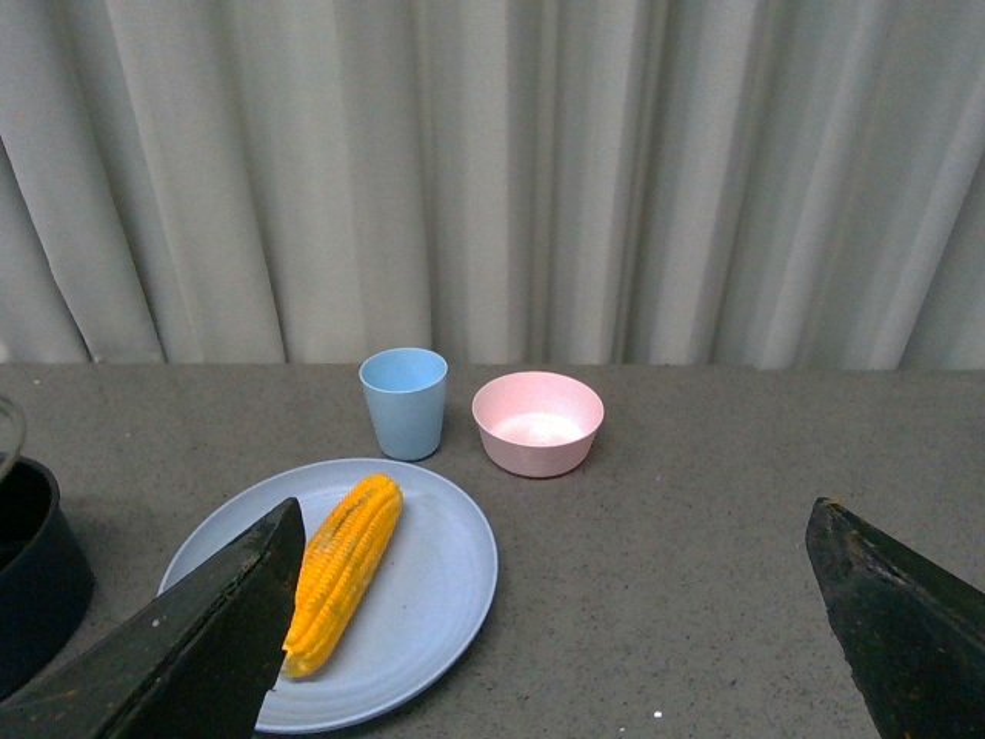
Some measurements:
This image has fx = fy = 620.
### Is the gripper more to the left than the corn is? Return JSON.
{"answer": false}

### I need the approach-axis distance from the fingertips to the corn. Report lengths in inches. Return JSON.
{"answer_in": 8.4}

### Looking at the wrist camera feed, what's the up/down separation between the corn and the gripper's pointing line? Report lengths in inches. Return JSON. Count down as positive.
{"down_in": 9.1}

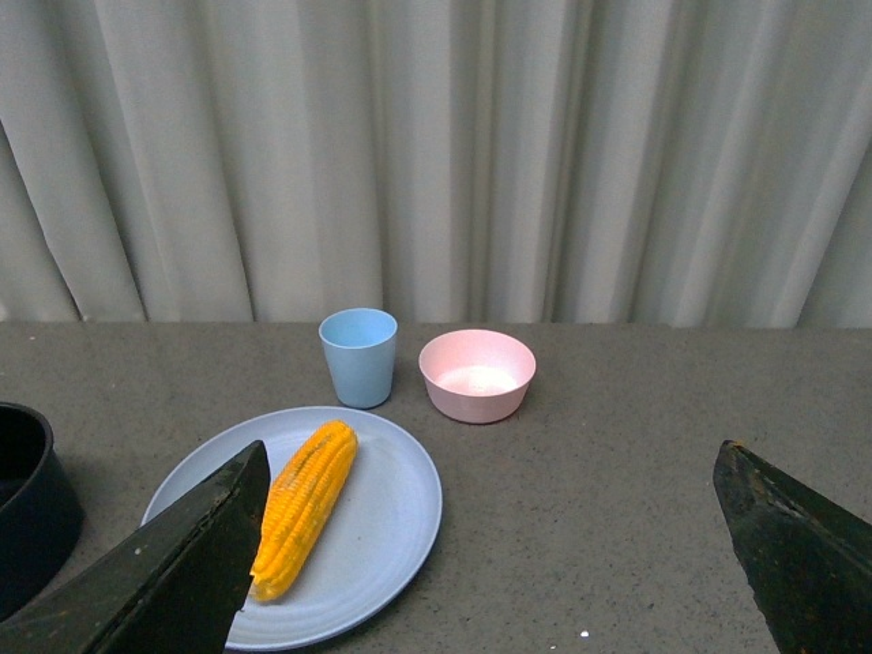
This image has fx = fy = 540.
### Is the gripper more to the left than the corn is? Return JSON.
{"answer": false}

### I need the approach-axis distance from the fingertips to the corn. Report lengths in inches. Return JSON.
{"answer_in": 8.2}

### Looking at the wrist camera feed, what's the up/down separation between the corn and the gripper's pointing line? Report lengths in inches. Return JSON. Use signs: + is down.
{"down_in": 9.0}

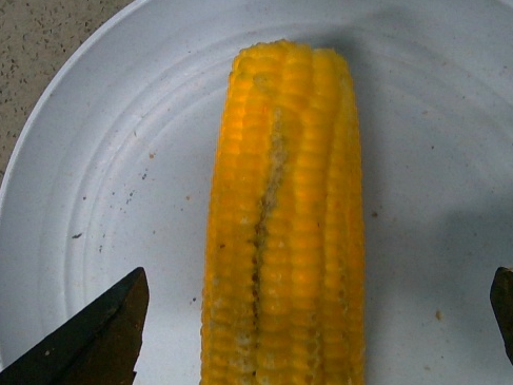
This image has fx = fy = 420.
### Looking at the wrist camera feed, what's the up/down separation between the corn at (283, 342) and the gripper's pointing line? Report lengths in inches. Return JSON. Use signs: + is down.
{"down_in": 0.7}

